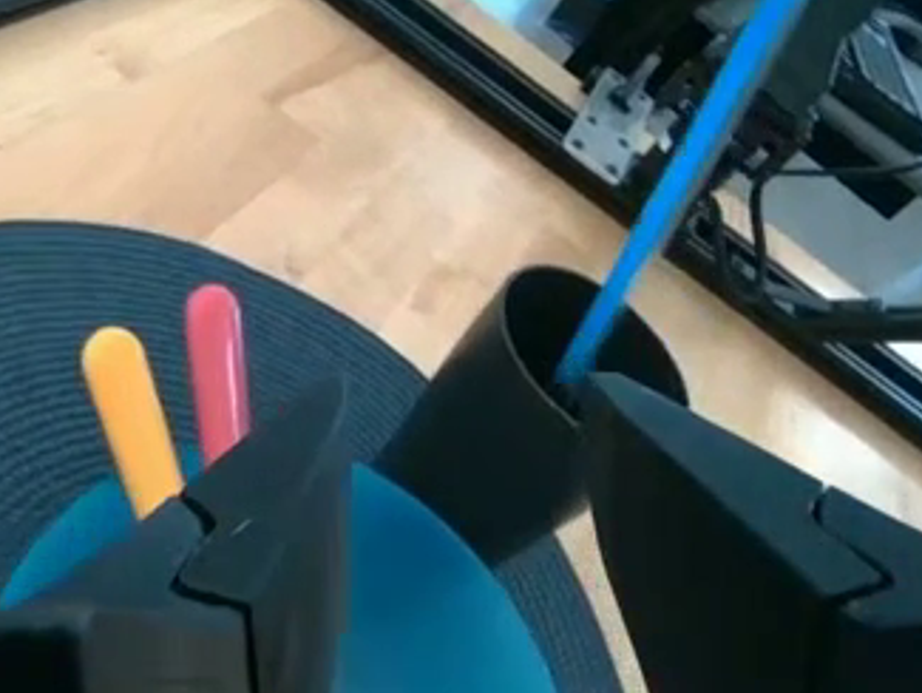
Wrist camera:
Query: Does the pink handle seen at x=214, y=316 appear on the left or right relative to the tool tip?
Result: Going by the photo, left.
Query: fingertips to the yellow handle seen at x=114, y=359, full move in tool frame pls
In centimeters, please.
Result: Go 8.3 centimeters left, 6.1 centimeters down and 13.1 centimeters forward.
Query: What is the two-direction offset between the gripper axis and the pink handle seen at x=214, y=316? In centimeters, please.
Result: The sideways and vertical offset from the gripper's axis to the pink handle seen at x=214, y=316 is 5.9 centimeters left and 5.8 centimeters down.
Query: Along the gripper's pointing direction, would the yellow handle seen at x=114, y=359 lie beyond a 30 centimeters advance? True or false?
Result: false
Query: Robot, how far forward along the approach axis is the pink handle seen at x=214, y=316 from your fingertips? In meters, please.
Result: Around 0.154 meters to go.
